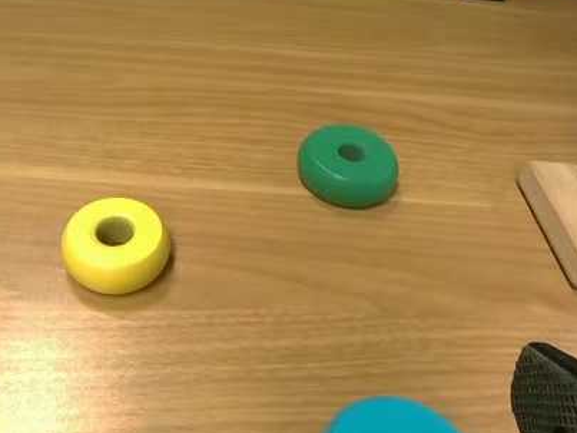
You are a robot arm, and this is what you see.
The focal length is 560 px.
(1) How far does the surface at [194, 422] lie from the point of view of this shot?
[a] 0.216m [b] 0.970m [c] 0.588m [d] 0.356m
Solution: a
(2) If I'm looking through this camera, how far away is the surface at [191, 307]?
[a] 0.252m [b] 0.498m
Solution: a
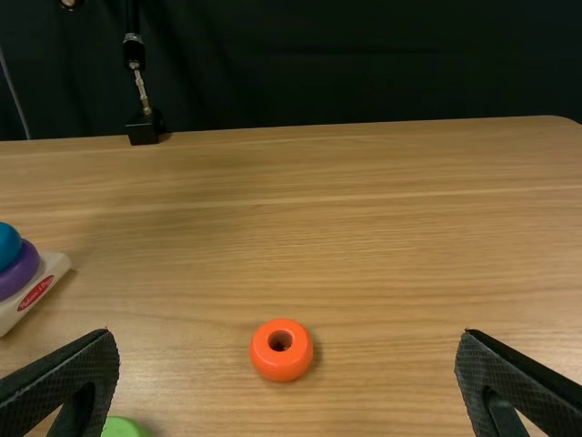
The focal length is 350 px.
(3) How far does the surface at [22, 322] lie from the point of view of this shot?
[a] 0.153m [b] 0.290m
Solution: b
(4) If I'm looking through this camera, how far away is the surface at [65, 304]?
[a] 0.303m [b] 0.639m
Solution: a
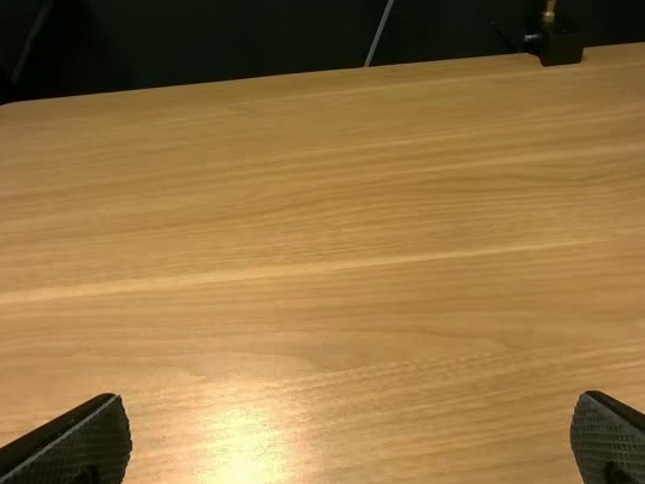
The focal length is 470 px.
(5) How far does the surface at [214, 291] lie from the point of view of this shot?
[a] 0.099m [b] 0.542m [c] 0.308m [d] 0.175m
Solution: c
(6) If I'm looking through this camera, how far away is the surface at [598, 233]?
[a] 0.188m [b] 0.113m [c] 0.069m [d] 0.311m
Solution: d
